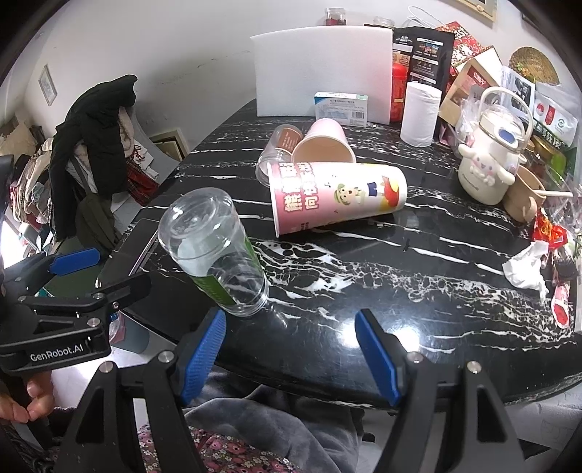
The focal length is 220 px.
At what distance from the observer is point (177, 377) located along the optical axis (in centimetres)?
6.5

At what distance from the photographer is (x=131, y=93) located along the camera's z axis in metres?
0.581

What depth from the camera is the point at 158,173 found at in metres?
0.876

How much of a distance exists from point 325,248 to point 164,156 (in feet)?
3.335

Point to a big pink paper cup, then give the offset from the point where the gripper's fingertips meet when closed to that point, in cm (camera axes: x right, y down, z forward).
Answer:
(334,196), offset (4.7, -9.4, 9.8)

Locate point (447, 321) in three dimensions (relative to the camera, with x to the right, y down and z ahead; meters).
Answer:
(0.173, 0.076, 0.189)

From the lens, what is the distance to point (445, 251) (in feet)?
0.777

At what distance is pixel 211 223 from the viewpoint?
13.2cm

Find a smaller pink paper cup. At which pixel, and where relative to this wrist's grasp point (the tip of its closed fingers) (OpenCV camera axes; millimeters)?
(325, 143), offset (47, -177, 138)

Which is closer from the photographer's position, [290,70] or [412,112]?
[412,112]

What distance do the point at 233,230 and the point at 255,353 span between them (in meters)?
0.131

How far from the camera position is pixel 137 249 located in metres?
0.302

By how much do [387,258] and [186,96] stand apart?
39.38 inches

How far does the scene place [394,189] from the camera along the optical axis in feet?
0.772

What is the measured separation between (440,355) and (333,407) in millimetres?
256

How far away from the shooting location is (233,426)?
0.270 meters

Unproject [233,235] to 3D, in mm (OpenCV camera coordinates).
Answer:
(-37, -10, 144)

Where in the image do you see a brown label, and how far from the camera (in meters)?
[289, 139], 0.324 meters

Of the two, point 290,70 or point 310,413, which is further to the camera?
point 290,70

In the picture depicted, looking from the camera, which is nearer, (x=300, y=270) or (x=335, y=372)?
(x=335, y=372)
